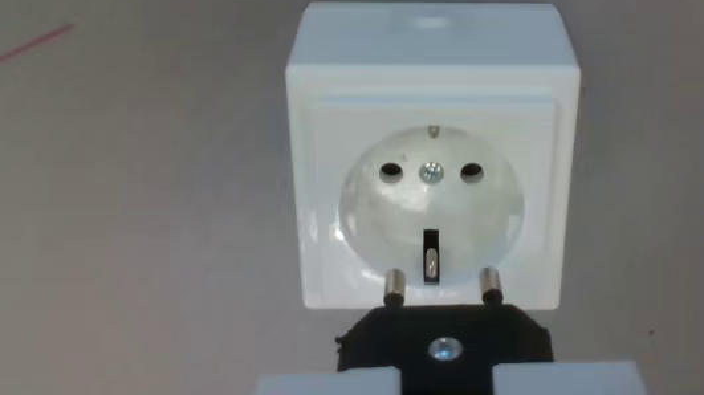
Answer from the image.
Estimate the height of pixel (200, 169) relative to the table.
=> About 0.0 centimetres.
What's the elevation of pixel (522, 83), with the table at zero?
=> About 4.9 centimetres.
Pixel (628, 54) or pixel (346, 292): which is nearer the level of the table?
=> Pixel (628, 54).
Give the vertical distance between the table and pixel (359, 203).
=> About 4.3 centimetres.
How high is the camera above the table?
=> About 20.3 centimetres.
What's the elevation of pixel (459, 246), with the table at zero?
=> About 4.2 centimetres.
